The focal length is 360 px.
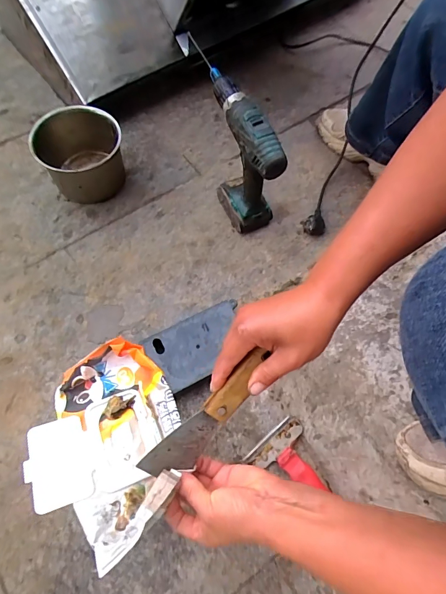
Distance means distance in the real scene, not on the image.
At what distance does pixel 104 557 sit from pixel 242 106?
602 mm

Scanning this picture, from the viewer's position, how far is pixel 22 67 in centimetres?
98.4

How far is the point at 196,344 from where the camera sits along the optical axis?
1.928 ft

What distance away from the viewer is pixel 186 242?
71.0 cm

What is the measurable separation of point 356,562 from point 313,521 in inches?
1.60

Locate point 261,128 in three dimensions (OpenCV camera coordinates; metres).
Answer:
(0.058, -0.254, 0.548)

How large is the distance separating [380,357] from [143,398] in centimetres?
35.8

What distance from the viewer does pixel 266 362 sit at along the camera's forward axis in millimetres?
318

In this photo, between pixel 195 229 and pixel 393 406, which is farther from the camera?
pixel 195 229

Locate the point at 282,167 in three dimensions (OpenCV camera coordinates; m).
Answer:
(0.091, -0.197, 0.551)

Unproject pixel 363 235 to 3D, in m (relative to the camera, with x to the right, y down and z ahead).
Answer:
(0.112, -0.049, 0.289)

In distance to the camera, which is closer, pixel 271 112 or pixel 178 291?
pixel 178 291

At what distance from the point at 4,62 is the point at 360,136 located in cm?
98.0

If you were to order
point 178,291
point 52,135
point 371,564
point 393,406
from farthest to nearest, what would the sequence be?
1. point 52,135
2. point 178,291
3. point 393,406
4. point 371,564

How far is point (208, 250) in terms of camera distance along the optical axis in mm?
704

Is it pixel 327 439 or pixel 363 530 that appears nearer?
pixel 363 530

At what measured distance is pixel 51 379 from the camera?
60.1 centimetres

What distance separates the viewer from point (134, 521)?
1.092 feet

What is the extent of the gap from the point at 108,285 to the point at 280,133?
537 millimetres

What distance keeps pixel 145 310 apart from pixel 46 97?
0.659 m

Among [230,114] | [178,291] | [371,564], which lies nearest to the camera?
[371,564]

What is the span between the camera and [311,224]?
70.1 centimetres

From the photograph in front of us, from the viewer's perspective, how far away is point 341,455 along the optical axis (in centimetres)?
51.4
